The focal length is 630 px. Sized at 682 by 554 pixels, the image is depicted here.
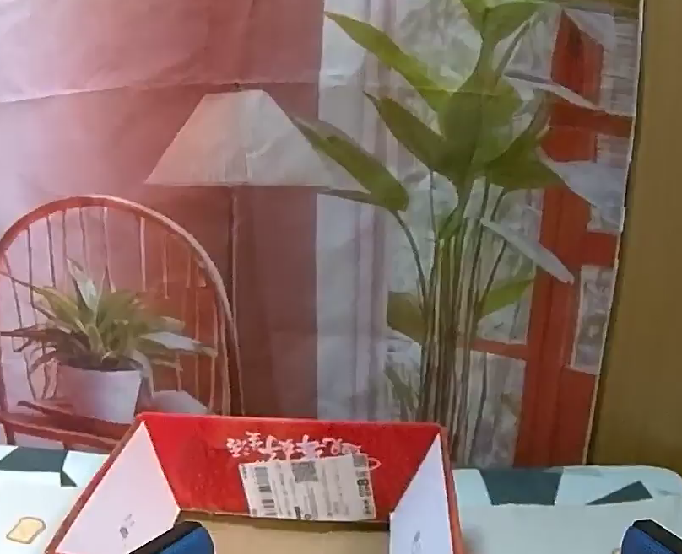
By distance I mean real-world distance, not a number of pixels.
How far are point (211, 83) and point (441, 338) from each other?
44.7 centimetres

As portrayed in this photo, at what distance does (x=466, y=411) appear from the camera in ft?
2.770

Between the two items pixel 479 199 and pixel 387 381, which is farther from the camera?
pixel 387 381

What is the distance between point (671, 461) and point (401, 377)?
40.0 centimetres

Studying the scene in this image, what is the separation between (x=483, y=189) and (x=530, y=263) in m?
0.114

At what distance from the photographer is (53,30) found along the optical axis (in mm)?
758

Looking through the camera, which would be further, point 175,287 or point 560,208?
point 175,287

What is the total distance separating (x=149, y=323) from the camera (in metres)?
0.857

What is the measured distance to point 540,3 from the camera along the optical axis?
2.281 feet

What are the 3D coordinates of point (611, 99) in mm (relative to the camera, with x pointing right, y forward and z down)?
(326, 714, -231)

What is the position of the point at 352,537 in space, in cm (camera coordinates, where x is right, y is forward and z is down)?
(0.8, 60.0, 26.2)

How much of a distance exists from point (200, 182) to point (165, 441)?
1.120ft

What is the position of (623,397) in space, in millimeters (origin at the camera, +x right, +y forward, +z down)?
(389, 799, 160)

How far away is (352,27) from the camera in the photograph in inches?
28.67

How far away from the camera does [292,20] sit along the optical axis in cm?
73.2

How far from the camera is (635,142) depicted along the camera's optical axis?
0.726 meters

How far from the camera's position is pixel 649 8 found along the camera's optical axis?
67.7 centimetres

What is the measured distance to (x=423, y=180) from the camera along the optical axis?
772 millimetres

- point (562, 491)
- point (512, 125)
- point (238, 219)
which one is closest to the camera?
point (562, 491)

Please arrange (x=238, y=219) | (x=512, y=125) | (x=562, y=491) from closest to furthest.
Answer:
(x=562, y=491), (x=512, y=125), (x=238, y=219)

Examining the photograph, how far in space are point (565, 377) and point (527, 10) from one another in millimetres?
488

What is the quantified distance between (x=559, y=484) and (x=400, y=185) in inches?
16.36

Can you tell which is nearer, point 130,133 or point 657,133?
point 657,133
